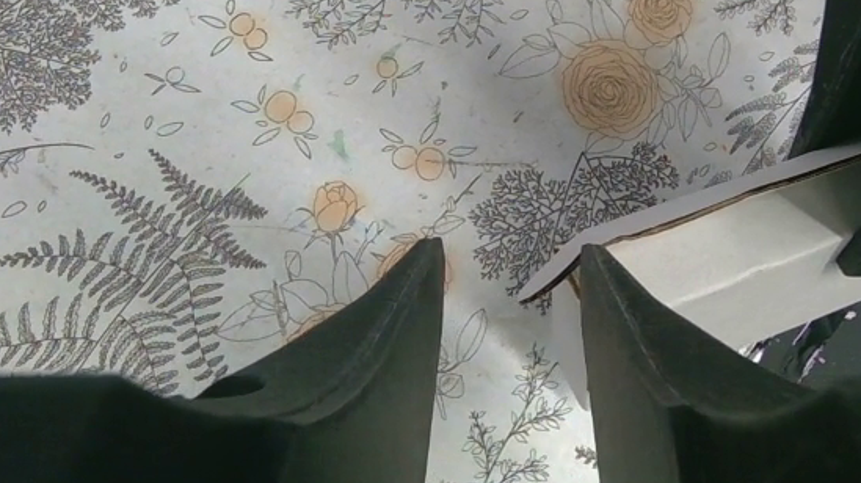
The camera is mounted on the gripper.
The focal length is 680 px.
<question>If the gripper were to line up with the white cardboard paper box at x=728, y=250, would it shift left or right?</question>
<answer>Should be right.</answer>
